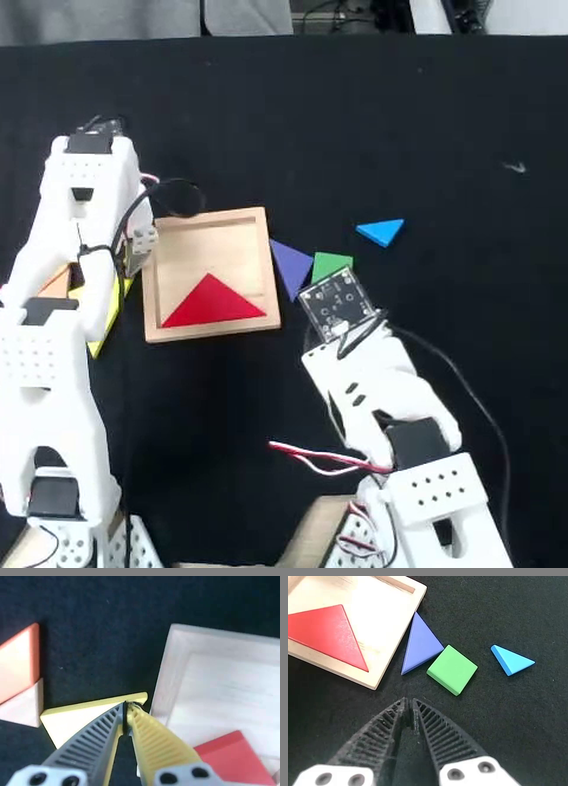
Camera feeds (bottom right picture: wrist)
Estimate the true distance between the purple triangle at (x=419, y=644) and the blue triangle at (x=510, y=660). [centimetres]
About 9.3 centimetres apart.

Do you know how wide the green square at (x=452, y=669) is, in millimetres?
Best guess: 35 millimetres.

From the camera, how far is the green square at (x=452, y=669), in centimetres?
Maybe 17.9 centimetres.

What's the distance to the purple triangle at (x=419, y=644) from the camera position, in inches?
Depth: 7.2 inches.

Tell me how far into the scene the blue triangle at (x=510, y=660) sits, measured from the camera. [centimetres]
About 19.9 centimetres.

